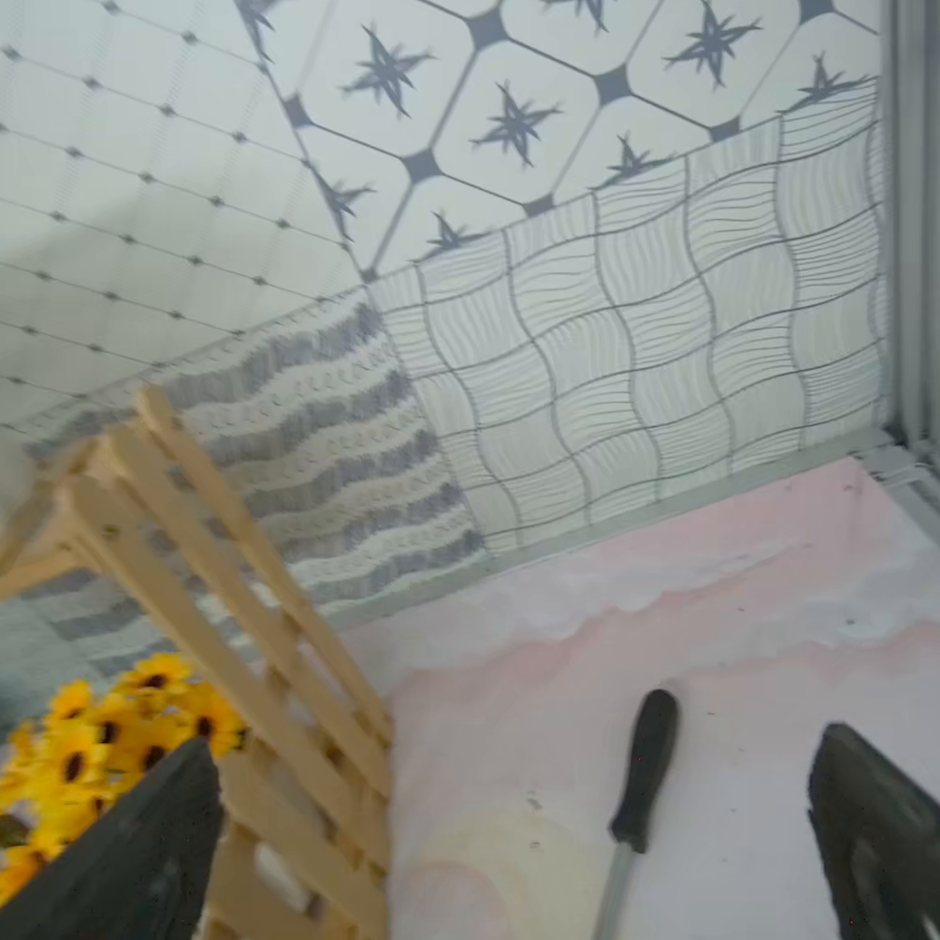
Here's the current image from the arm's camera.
<question>If the silver shaft gets towed away from the middle of the image, which side goes last, left or right?</question>
<answer>left</answer>
<question>If the camera had to face away from the silver shaft, which way would it rotate, left or right?</question>
<answer>left</answer>
